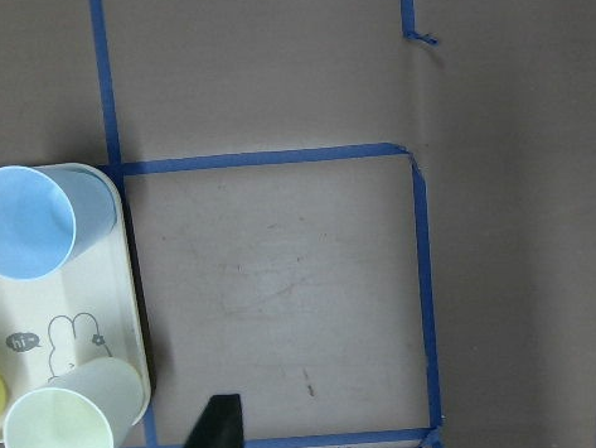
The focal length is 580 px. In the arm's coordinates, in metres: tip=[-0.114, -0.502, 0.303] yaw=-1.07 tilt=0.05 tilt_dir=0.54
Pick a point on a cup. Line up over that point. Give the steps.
Cup: pixel (66, 429)
Spot straight below the gripper: (400, 241)
Error right in the image ≈ -0.267 m
Error up in the image ≈ -0.140 m
Image right, in the arm's axes = (cos(yaw), sin(yaw)) = (cos(-1.07), sin(-1.07)) = (0.480, -0.877)
Image up, in the arm's axes = (-sin(yaw), cos(yaw)) = (0.877, 0.480)
Move = error right × image right + error up × image up = -0.267 × (0.480, -0.877) + (-0.140) × (0.877, 0.480) = (-0.251, 0.167) m
New position = tip + move = (-0.114, -0.502) + (-0.251, 0.167) = (-0.365, -0.335) m
Distance to move = √((-0.251)² + 0.167²) = 0.301 m
Lined up to begin with (within 0.02 m)? 0.301 ≥ 0.02, so no
